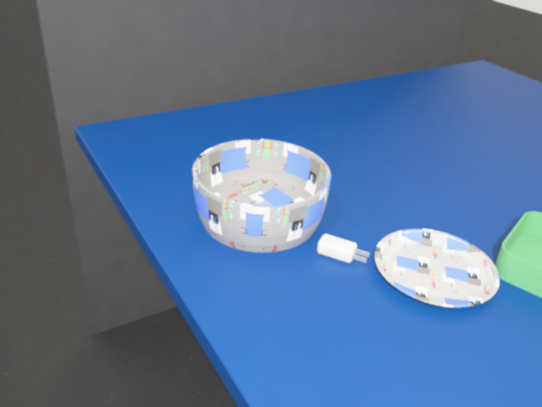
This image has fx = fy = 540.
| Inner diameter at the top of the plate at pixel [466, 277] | 14.4cm |
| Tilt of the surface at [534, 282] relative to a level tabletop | 90° |
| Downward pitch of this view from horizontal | 33° |
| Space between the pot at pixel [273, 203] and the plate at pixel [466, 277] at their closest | 8.2cm |
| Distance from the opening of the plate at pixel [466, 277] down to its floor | 0.9cm |
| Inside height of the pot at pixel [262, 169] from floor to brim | 6.9cm |
